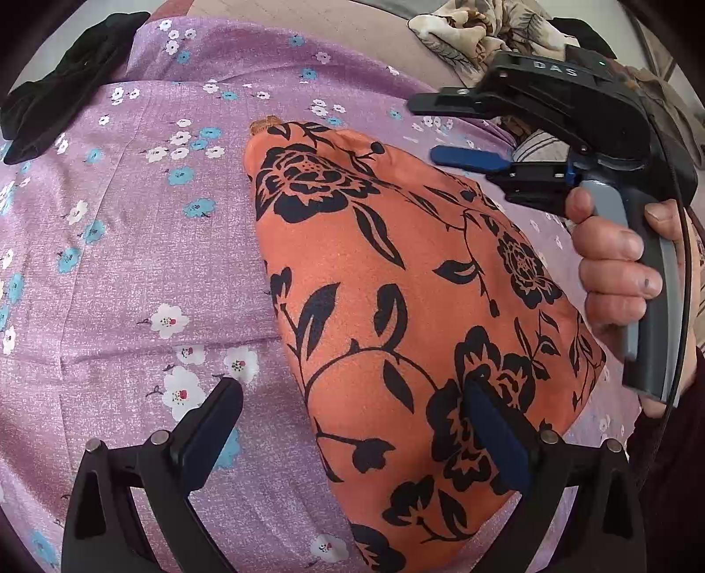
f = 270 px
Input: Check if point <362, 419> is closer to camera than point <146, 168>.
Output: yes
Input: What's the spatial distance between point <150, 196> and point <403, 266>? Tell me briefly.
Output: Just about 189 mm.
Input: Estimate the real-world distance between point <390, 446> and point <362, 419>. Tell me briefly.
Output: About 14 mm.
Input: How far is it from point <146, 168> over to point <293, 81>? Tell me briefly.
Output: It comes to 274 mm.
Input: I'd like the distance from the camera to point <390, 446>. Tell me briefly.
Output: I'd say 83 mm.
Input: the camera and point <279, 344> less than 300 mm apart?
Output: yes
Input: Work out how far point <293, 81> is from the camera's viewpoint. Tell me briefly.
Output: The camera is 300 mm from point <293, 81>.
